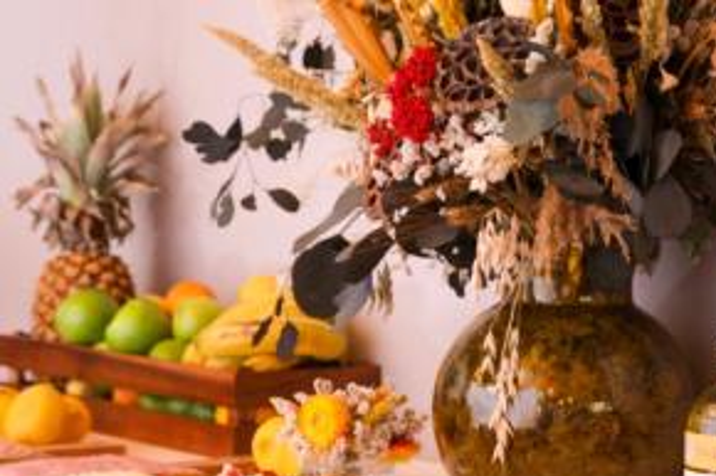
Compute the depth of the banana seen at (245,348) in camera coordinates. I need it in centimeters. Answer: about 299 cm
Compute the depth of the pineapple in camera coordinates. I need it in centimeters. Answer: about 333 cm
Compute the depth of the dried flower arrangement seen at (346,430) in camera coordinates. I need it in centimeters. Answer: about 258 cm
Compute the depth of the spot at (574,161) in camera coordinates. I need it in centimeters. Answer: about 242 cm
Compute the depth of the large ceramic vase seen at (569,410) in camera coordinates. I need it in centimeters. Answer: about 252 cm
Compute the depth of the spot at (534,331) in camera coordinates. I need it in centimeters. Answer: about 255 cm
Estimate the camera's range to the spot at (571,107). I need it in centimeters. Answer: about 235 cm
